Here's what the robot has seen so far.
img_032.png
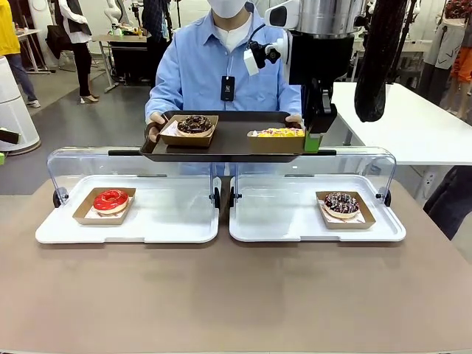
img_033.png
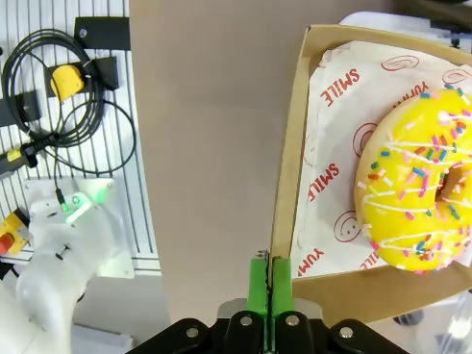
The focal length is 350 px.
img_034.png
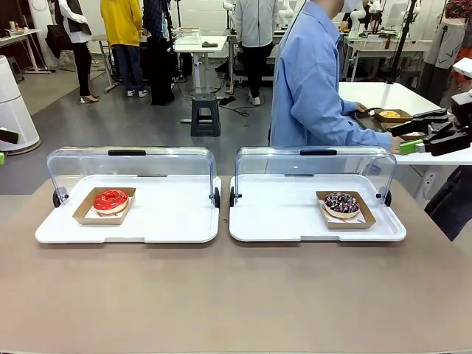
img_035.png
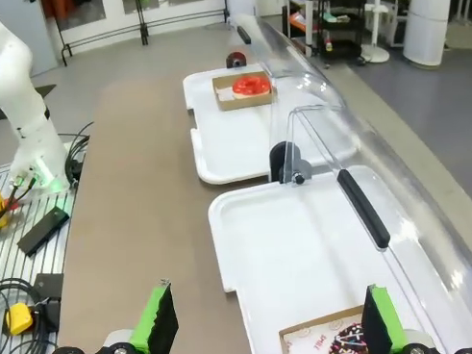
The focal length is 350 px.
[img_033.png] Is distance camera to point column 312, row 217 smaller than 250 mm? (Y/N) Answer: Y
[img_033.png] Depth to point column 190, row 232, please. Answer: The depth is 519 mm.
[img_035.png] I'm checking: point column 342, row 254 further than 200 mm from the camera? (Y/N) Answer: Y
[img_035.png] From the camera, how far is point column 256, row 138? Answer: That's 701 mm.
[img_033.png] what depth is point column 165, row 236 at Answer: Close to 526 mm.
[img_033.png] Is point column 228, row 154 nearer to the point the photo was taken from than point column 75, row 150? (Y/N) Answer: Y
